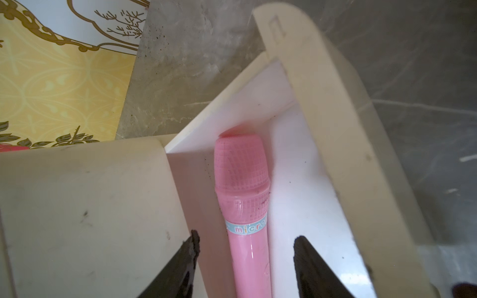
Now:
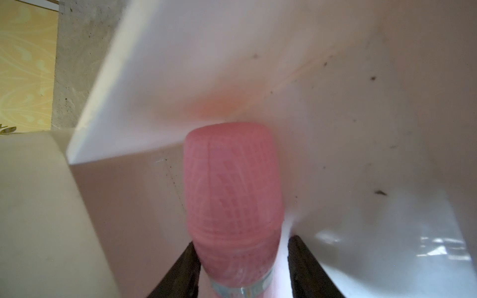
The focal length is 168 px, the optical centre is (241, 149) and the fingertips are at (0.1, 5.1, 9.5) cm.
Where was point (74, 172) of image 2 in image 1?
[168, 157]
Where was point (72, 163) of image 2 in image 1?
[167, 152]
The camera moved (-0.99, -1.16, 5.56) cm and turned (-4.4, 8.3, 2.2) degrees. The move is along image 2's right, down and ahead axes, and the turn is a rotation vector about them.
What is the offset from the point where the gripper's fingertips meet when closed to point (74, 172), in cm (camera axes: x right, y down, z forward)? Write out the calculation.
Match in image 1: (168, 157)
Lens distortion: small
Corrected for the turn = (168, 157) rotated by (4.4, -8.3, -2.2) degrees = (137, 148)
Shift in x = 137 - 74 = 63 px
Pixels from centre = 137 - 241 = -104 px
Depth = (focal length * move right - pixels from centre * move ahead) / shift = (168 * (-0.99) - (-104) * 5.56) / 63 = (-166.32 - (-578.24)) / 63 = 411.92 / 63 = 6.5 cm
Right of the camera = (x - centre x) * depth / focal length = (74 - 241) * 6.5 / 168 = -6.5 cm
Down from the camera = (y - centre y) * depth / focal length = (172 - 149) * 6.5 / 168 = 0.9 cm
From the fingertips = (right, down, depth) - fingertips = (-6.5, 0.9, 6.5) - (0.1, 5.1, 9.5) = (-6.6, -4.2, -3.0) cm
Is that point where the fingertips would close? no
